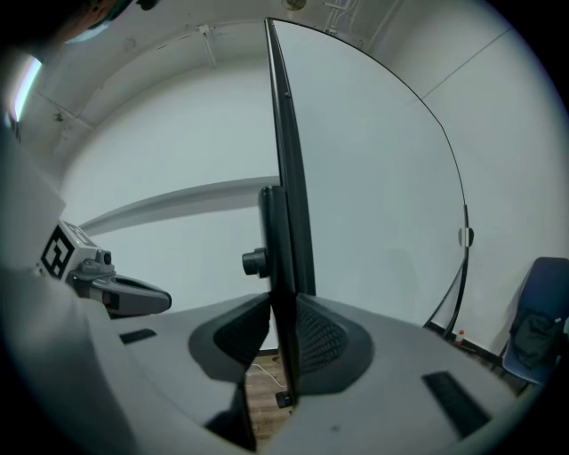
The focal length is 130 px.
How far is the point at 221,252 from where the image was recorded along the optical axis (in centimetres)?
88.3

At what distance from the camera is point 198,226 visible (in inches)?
34.09

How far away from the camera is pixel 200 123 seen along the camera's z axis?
0.762 meters

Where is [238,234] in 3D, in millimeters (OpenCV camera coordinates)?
(-327, 57, 904)

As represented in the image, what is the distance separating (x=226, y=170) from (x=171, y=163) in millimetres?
448

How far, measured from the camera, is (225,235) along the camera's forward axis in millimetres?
891

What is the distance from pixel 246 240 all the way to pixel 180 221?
1.727ft

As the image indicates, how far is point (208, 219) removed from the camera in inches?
34.55

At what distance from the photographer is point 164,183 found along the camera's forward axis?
72.0 cm

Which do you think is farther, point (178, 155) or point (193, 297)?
point (193, 297)

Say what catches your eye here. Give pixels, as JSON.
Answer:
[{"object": "black clamp knob", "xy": [252, 260]}]

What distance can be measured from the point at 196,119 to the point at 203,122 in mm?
84

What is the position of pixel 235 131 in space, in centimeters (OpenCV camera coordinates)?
(-35.1, -65.7, 79.2)

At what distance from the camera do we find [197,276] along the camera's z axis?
853 millimetres

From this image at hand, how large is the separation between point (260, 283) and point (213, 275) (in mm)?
343

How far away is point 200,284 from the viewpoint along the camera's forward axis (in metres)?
0.854
